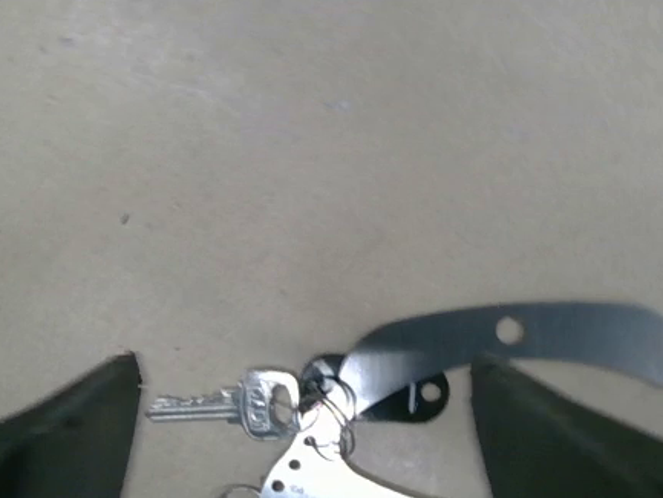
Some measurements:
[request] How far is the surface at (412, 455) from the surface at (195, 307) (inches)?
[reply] 3.5
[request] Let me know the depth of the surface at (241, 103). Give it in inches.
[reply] 8.4
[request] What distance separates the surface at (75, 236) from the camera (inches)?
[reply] 8.7
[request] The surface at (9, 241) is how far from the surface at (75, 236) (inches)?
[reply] 0.9
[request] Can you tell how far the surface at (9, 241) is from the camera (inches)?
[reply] 8.7
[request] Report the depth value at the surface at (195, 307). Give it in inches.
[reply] 8.7
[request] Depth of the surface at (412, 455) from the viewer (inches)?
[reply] 8.8
